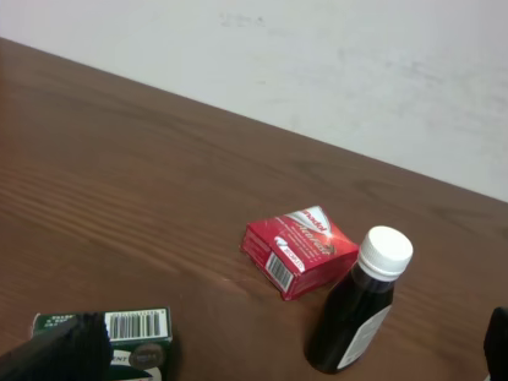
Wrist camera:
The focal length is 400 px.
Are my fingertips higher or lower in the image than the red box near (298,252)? lower
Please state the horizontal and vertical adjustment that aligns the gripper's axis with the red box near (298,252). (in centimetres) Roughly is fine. right: 1 centimetre and down: 12 centimetres
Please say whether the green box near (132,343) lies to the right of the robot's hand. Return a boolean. false
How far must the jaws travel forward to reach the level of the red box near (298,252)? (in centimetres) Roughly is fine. ~20 centimetres
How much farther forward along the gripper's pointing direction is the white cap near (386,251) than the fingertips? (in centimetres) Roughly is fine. ~13 centimetres
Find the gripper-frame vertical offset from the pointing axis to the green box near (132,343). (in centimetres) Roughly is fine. down: 9 centimetres
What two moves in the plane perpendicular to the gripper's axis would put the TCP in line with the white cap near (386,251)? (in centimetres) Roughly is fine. right: 6 centimetres and down: 7 centimetres
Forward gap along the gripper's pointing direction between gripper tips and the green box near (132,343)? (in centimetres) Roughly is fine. ~7 centimetres
